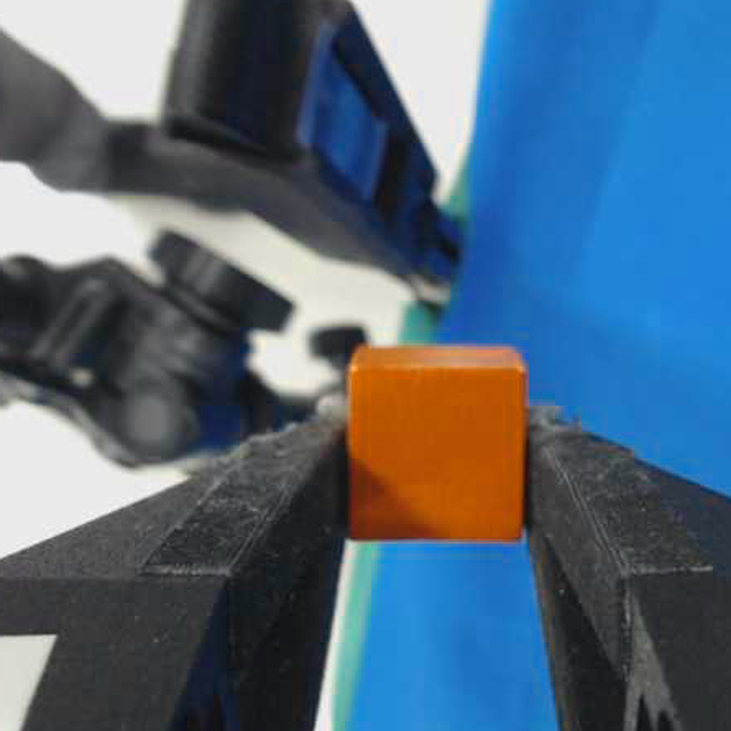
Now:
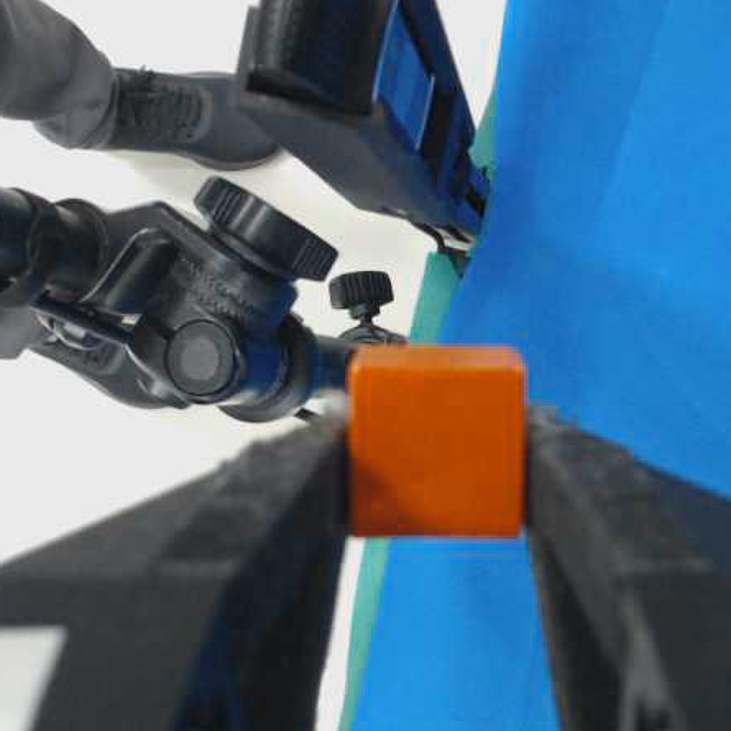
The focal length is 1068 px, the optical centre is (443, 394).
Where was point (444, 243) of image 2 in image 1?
[419, 293]
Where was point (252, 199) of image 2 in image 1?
[201, 252]
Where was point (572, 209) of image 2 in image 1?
[550, 254]
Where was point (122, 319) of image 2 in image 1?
[73, 376]
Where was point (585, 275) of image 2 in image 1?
[564, 320]
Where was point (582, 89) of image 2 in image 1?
[559, 132]
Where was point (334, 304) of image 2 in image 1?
[310, 351]
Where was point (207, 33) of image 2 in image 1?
hidden
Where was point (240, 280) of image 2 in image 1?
[191, 335]
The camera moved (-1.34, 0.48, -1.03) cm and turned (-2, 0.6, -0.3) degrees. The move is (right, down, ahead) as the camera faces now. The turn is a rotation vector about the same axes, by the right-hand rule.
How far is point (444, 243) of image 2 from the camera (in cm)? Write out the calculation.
Match in image 1: (419, 293)
Lens distortion: small
Corrected for the turn = (419, 293) rotated by (2, -0.6, 0.3) degrees = (408, 255)
Parallax in x = 408 - 444 = -36 px
Pixels from centre = 408 - 443 = -35 px
Depth = (focal length × move right - pixels from centre × move ahead) / parallax = (1068 × (-1.34) - (-35) × (-1.03)) / (-36) = (-1431.12 - 36.05) / (-36) = -1467.17 / (-36) = 40.8 cm
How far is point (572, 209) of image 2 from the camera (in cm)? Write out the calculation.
Match in image 1: (550, 254)
Lens distortion: small
Corrected for the turn = (550, 254) rotated by (2, -0.6, 0.3) degrees = (540, 217)
Parallax in x = 540 - 572 = -32 px
Pixels from centre = 540 - 443 = 97 px
Depth = (focal length × move right - pixels from centre × move ahead) / parallax = (1068 × (-1.34) - 97 × (-1.03)) / (-32) = (-1431.12 - (-99.91)) / (-32) = -1331.21 / (-32) = 41.6 cm
